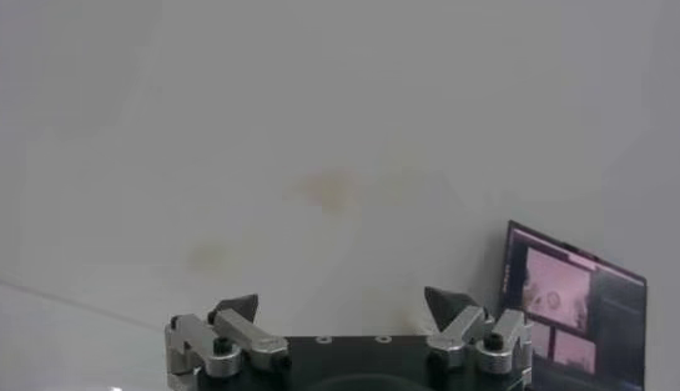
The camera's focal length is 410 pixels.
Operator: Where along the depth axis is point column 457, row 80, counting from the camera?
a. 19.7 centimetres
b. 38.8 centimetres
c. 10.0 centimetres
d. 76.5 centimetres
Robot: d
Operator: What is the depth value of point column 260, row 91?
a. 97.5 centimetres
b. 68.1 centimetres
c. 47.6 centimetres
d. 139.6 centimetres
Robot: b
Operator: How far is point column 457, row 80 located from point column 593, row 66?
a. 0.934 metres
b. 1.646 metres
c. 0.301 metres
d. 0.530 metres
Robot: c
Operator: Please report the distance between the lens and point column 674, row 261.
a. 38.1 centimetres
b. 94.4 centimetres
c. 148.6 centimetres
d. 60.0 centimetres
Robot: b
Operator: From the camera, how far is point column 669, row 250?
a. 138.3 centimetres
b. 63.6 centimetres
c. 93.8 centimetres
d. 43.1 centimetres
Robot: c
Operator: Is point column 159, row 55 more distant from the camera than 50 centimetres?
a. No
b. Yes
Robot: b
